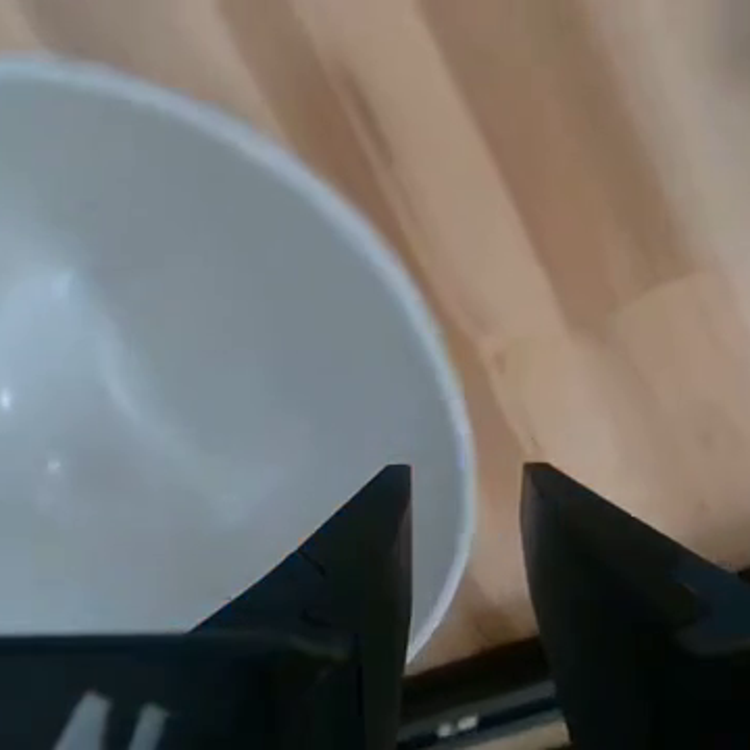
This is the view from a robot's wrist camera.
Sideways, where's the white bowl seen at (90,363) compared to the fingertips? Give it in centimeters. Roughly is fine. 10 cm to the left to line up with the white bowl.
how far in front of the tool tip is the white bowl, along the approach
Give it in centimeters. Roughly is fine. 8 cm more.
